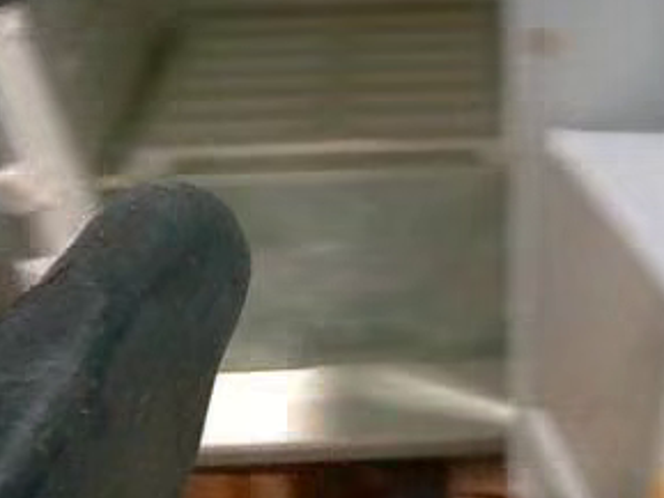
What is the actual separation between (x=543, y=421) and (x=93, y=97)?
1.344 feet

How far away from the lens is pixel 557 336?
53.9 cm

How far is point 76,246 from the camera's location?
0.287ft

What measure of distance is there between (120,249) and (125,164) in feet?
2.281

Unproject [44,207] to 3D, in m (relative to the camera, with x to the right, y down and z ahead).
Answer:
(-0.197, -0.030, 0.684)

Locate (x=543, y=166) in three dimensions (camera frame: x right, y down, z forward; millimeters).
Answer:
(111, -43, 478)

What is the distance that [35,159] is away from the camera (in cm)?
65.9

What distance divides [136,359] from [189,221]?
0.065 feet

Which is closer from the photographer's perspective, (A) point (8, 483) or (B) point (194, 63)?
(A) point (8, 483)

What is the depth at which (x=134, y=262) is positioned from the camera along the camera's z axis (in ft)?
0.270

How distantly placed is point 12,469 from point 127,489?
0.014 m

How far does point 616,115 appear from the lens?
450 mm

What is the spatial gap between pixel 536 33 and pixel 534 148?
6.7 centimetres

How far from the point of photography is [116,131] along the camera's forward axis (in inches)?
30.27

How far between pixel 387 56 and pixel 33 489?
2.627 feet

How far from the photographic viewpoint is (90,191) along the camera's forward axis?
2.414 ft

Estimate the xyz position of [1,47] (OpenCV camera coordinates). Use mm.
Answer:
(-205, -128, 613)

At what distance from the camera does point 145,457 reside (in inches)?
3.13

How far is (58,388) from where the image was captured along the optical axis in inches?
2.68
